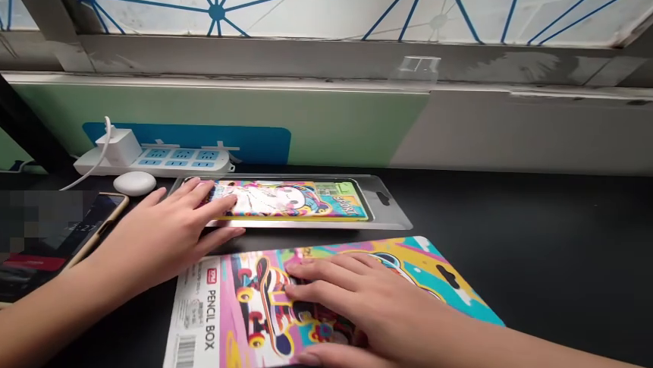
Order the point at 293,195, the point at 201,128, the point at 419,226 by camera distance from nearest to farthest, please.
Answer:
the point at 293,195 → the point at 201,128 → the point at 419,226

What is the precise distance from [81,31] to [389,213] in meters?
0.527

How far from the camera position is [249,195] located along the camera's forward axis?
11.65 inches

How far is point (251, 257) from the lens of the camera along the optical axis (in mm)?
264

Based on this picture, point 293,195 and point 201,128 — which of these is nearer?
point 293,195

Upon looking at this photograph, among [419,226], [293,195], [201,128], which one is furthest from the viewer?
[419,226]

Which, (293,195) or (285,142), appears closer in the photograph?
(293,195)

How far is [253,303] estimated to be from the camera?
22.9 cm

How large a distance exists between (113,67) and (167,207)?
32.1 centimetres

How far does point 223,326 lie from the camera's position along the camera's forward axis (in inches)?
8.22

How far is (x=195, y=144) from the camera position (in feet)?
1.207

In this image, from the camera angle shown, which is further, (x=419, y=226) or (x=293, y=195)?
(x=419, y=226)

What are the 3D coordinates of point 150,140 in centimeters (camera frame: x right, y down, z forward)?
(-29.6, -9.6, 34.1)

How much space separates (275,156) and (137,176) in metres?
0.229

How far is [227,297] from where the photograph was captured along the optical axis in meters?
0.226

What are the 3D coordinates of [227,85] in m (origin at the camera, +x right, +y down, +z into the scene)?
(-0.146, -0.199, 0.322)

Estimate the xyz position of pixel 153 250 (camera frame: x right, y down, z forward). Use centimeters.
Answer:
(-14.0, 7.4, 17.6)

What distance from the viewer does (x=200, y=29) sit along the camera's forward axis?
0.911 ft

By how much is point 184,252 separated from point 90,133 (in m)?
0.341

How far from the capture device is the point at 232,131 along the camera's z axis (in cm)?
37.4

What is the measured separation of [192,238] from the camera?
0.205m

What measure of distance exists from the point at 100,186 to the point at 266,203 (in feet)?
0.964

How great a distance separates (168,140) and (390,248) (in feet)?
1.271
